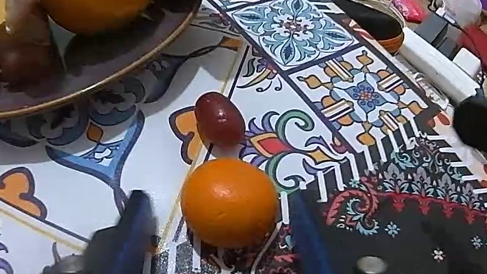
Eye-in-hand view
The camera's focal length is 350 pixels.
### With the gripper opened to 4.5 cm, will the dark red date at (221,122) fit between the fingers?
yes

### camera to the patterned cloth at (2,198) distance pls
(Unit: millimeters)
It's about 124 mm away.

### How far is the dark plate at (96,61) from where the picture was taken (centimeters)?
That's 16.7 cm.

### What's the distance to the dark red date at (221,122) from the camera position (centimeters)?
It's about 14.6 cm away.

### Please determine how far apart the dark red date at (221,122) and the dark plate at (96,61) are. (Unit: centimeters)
Estimated: 7.3 cm.

